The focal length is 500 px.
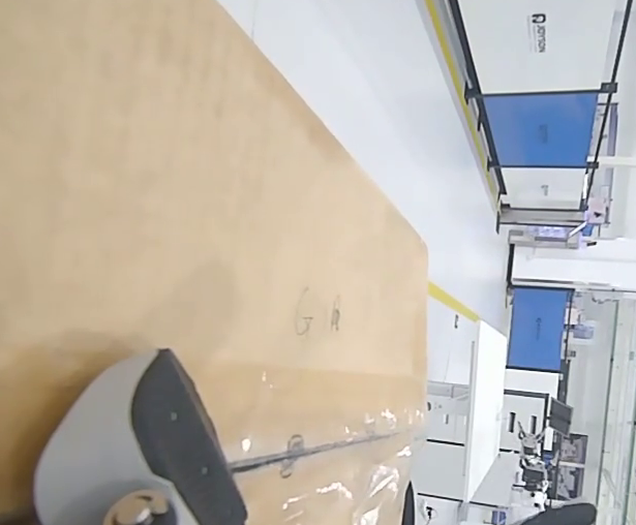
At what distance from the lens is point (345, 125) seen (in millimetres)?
2129

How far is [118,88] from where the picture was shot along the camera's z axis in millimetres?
112

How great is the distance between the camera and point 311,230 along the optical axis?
184mm

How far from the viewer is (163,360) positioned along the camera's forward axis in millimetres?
107

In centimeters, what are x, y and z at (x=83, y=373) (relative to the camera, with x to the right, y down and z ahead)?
(-4.5, 2.2, 10.2)

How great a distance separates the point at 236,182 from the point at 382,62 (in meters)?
2.479

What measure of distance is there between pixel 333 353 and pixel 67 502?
127mm

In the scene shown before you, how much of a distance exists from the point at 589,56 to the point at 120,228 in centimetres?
395.6

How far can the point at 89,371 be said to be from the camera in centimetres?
10.3

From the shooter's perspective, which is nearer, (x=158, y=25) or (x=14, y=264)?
(x=14, y=264)

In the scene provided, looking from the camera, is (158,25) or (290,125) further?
(290,125)

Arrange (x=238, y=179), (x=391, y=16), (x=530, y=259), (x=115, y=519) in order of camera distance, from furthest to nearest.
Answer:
1. (x=530, y=259)
2. (x=391, y=16)
3. (x=238, y=179)
4. (x=115, y=519)

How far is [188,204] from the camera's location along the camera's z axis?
130 millimetres

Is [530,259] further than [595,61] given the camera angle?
Yes

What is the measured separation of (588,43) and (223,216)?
3800 millimetres

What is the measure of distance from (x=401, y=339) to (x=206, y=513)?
0.199 metres

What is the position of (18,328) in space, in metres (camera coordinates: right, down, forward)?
(-0.050, 0.011, 0.092)

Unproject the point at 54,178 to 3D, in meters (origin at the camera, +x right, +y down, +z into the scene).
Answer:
(-0.045, -0.014, 0.099)

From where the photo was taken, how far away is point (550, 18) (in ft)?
10.121

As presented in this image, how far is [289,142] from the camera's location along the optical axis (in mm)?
170

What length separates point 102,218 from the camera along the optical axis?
0.108 m

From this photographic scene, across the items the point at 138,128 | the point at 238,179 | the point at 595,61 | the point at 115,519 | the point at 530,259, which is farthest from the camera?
the point at 530,259

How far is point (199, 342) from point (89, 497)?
0.053 meters
